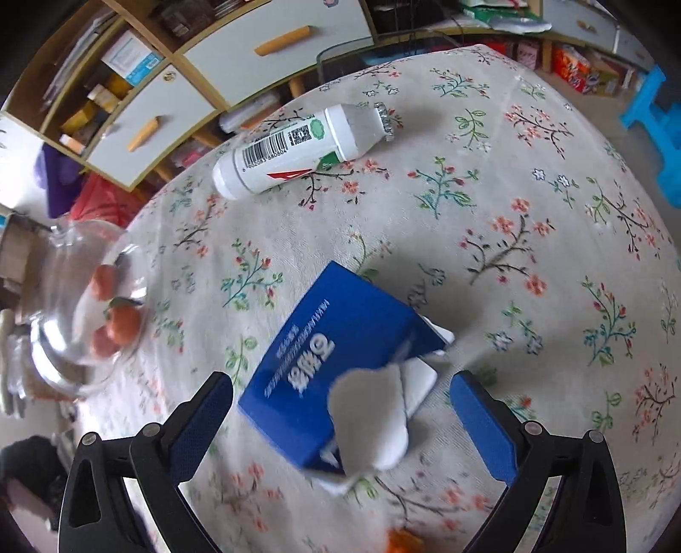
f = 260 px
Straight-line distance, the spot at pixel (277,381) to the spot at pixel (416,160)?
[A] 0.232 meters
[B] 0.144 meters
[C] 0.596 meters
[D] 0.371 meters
[B] 0.144 meters
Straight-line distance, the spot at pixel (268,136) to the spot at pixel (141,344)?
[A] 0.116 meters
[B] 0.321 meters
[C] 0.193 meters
[C] 0.193 meters
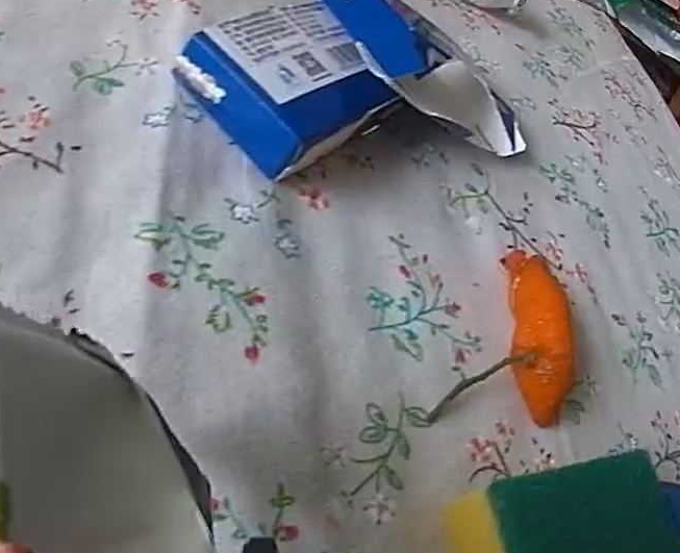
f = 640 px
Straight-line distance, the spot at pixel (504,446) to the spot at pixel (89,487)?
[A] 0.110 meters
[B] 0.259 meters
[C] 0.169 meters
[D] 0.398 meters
[C] 0.169 meters
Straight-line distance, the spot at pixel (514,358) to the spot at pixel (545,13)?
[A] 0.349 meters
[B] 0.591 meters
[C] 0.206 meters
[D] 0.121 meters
[A] 0.349 meters
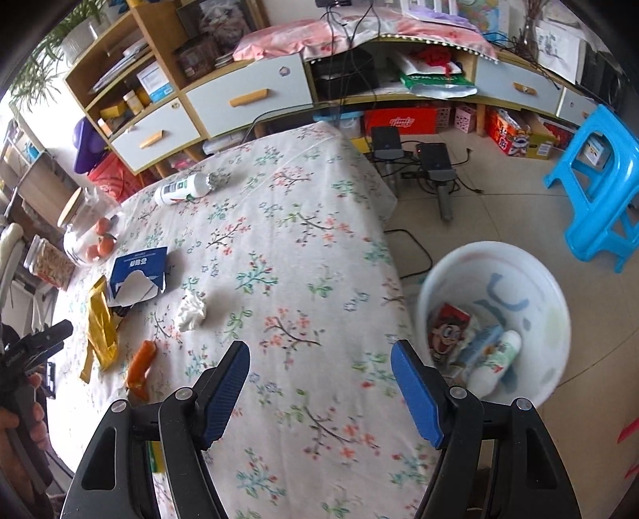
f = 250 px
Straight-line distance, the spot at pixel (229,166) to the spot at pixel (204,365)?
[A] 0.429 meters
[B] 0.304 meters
[B] 0.304 meters
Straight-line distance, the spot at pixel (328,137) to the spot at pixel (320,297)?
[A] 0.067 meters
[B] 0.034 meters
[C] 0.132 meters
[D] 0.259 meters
[D] 0.259 meters
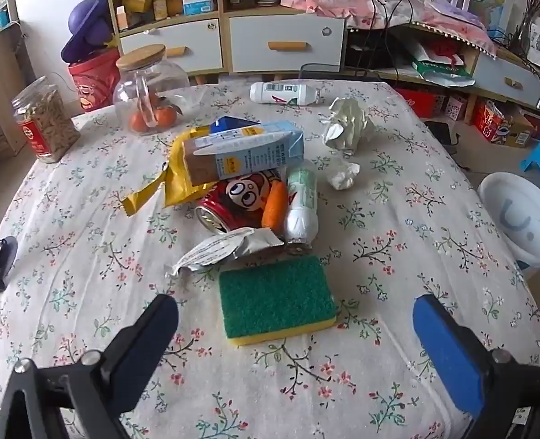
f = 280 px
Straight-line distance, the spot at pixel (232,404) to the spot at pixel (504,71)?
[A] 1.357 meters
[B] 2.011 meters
[A] 1.357 meters
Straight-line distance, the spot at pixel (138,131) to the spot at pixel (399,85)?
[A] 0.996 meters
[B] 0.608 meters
[A] 0.996 meters
